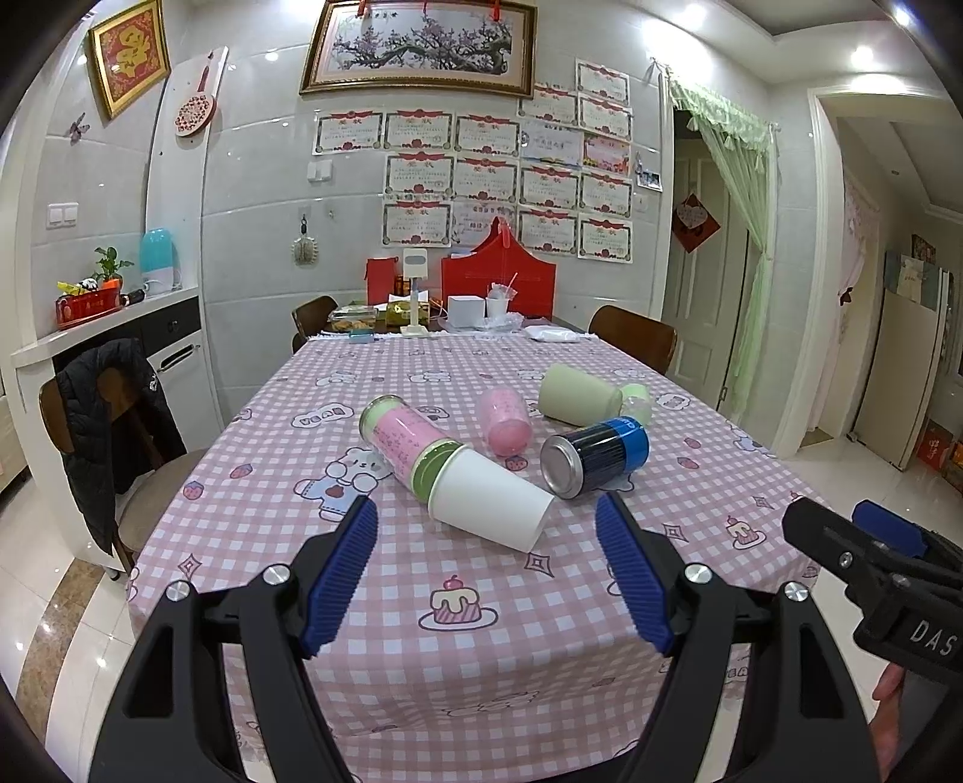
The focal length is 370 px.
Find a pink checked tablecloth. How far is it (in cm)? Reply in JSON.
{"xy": [482, 650], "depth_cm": 20.7}
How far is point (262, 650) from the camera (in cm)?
4.9
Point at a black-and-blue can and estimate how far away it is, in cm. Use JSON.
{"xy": [592, 455], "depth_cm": 34.4}
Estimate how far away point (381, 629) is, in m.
0.215
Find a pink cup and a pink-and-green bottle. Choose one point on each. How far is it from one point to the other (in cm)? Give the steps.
Pink cup: at (505, 420), depth ≈ 42.0 cm
Pink-and-green bottle: at (409, 442), depth ≈ 33.9 cm
Difference across the image ≈ 9.4 cm
Depth difference = 42.0 - 33.9 = 8.1 cm
Straight-line distance = √(difference across the image² + depth difference²) = √(9.4² + 8.1²) = 12.4 cm
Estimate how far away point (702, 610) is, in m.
0.060
